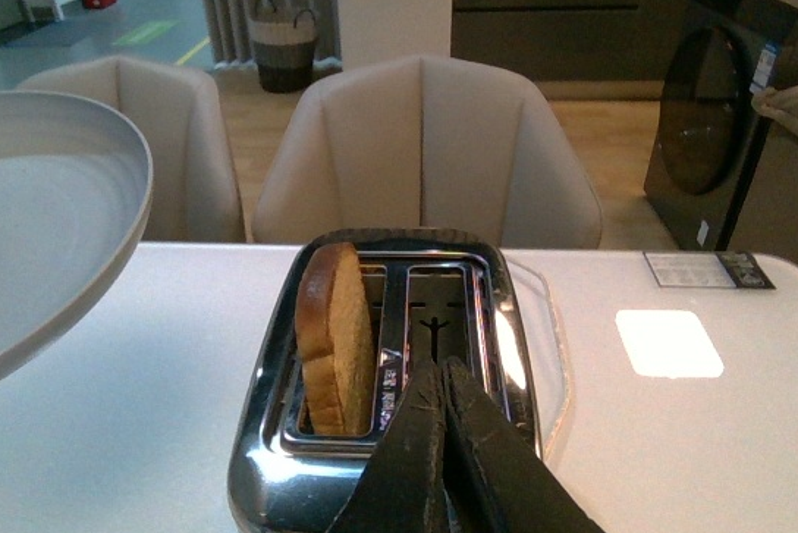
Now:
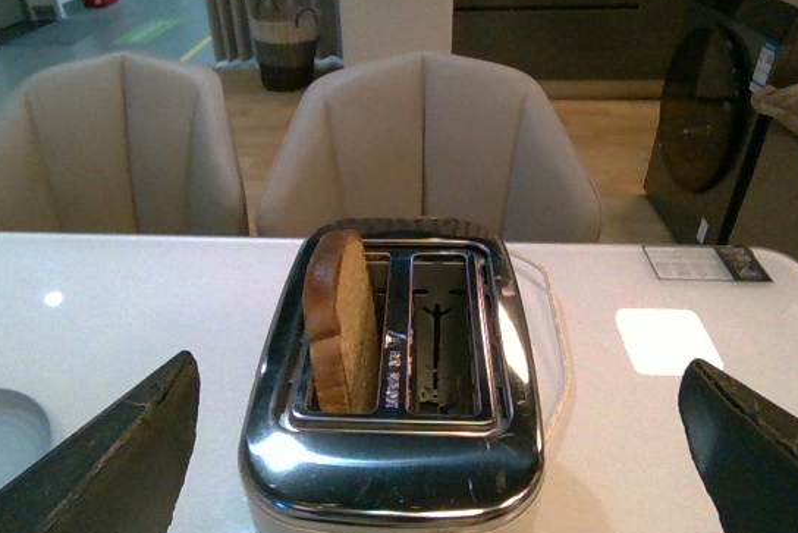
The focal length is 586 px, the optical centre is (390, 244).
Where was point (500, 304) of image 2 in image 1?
[499, 320]
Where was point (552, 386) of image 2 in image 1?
[552, 400]
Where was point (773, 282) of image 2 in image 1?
[776, 290]
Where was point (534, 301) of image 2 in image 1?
[534, 310]
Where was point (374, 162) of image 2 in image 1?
[372, 166]
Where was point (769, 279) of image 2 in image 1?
[772, 286]
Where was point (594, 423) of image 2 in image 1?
[595, 436]
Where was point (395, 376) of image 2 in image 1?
[390, 396]
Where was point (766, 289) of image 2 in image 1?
[769, 297]
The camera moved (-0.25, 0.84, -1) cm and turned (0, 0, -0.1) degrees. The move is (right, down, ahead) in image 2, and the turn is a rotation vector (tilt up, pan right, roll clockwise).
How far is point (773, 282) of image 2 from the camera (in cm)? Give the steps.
Match in image 1: (776, 290)
Lens distortion: small
Without the rotation = (776, 290) rotated by (0, 0, 0.1) degrees = (776, 291)
Shift in y = 291 - 282 = 9 px, too small to triangulate
Depth ≈ 69.3 cm
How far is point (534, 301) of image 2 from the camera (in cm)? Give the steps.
Match in image 1: (534, 310)
Lens distortion: small
Without the rotation = (534, 310) rotated by (0, 0, 0.1) degrees = (534, 310)
Shift in y = 310 - 301 = 9 px, too small to triangulate
Depth ≈ 66.9 cm
